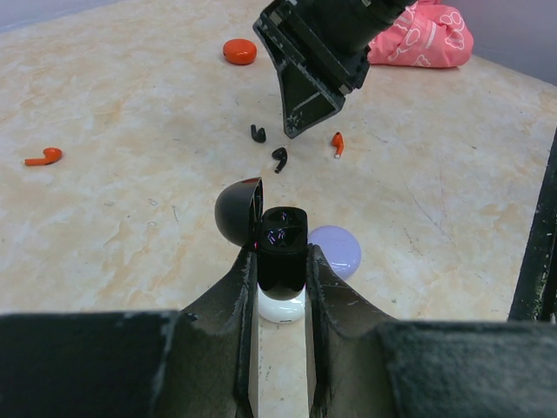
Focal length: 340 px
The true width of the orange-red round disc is 0.047 m.
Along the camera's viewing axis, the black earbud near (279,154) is 0.372 m out.
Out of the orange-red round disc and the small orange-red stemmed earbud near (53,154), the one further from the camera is the orange-red round disc.
